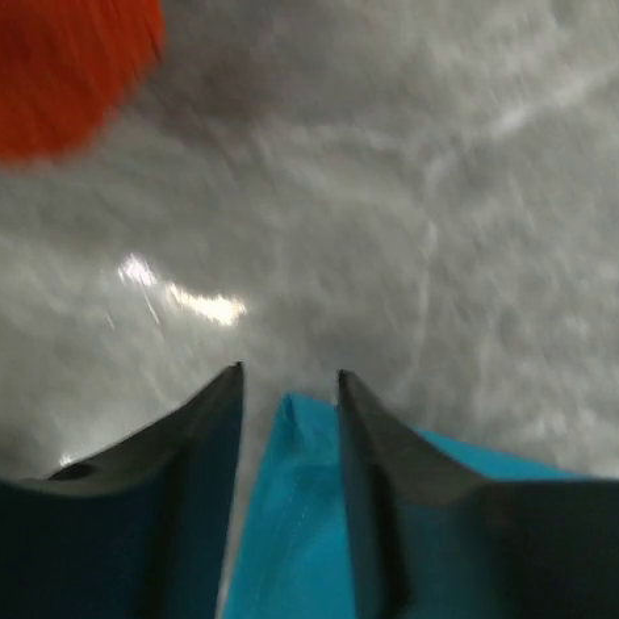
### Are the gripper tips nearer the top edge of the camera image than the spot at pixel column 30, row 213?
no

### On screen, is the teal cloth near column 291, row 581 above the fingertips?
no

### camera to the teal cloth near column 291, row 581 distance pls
0.221 metres

